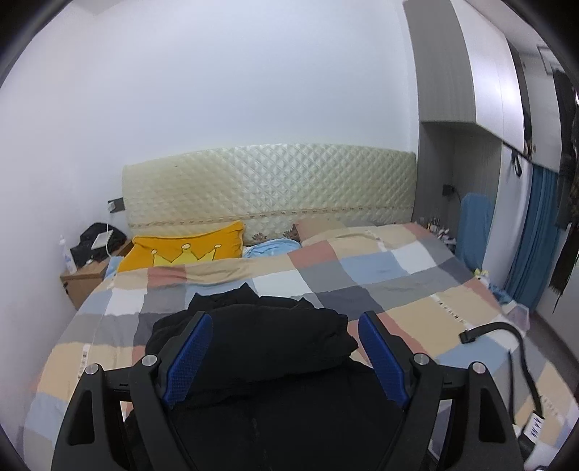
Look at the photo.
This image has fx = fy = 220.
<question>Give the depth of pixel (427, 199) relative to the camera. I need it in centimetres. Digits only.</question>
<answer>128.0</answer>
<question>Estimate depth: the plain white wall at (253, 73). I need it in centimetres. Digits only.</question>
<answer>90.8</answer>
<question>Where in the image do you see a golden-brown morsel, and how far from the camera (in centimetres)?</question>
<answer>no golden-brown morsel visible</answer>
